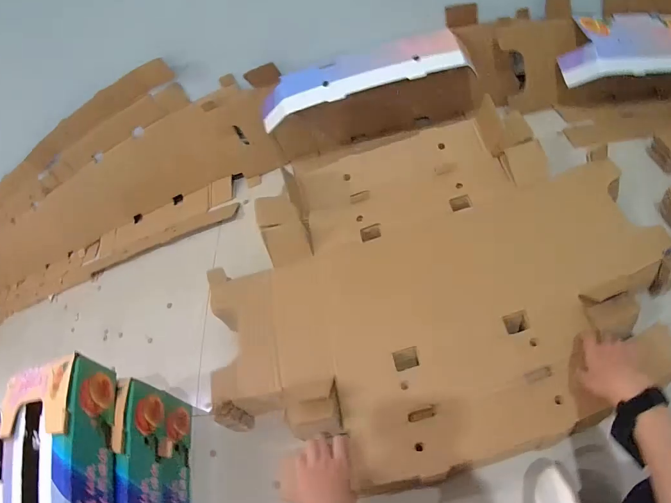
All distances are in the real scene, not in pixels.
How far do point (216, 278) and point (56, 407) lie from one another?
0.39 metres

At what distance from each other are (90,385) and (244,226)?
0.56 m

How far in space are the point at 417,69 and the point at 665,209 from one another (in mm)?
585

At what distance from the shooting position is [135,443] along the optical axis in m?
0.51

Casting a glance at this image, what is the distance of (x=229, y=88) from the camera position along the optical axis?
901 millimetres

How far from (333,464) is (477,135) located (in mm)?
647

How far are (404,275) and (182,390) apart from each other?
1.705 ft

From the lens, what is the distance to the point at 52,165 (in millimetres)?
997

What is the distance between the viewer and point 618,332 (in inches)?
16.88

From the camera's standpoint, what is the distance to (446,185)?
2.377ft

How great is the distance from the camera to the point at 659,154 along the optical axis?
658 millimetres

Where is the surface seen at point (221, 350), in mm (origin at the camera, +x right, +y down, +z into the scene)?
(-244, 207, 794)

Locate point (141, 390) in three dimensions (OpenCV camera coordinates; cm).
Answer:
(-32.3, 22.1, 56.2)

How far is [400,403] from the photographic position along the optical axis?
0.52 meters

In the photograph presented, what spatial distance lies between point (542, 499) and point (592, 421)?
0.13 metres

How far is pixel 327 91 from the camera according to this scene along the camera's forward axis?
2.550ft

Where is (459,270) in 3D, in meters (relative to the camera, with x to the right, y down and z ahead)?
(0.203, 0.028, 0.623)

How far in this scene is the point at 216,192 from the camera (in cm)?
107.9
